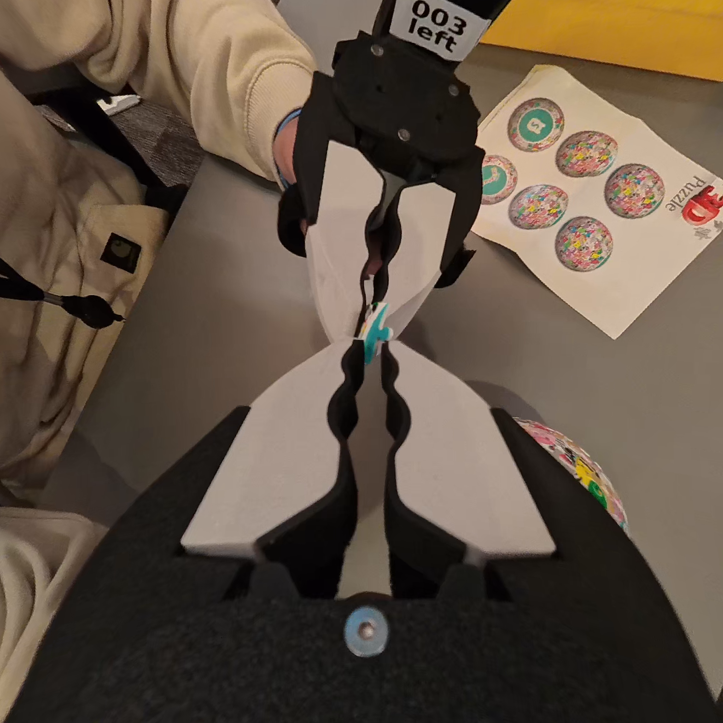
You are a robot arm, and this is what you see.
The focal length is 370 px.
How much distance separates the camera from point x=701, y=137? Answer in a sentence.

From the look of it, point x=701, y=137 is 0.299 m from the camera.

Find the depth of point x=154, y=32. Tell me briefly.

Point x=154, y=32 appears at a camera distance of 0.337 m.

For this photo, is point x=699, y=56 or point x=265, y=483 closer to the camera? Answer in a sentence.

In this photo, of point x=699, y=56 and point x=265, y=483, the one closer to the camera is point x=265, y=483.

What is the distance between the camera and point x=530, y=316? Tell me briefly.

In camera coordinates, point x=530, y=316 has a depth of 0.307 m.

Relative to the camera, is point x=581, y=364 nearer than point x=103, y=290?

yes

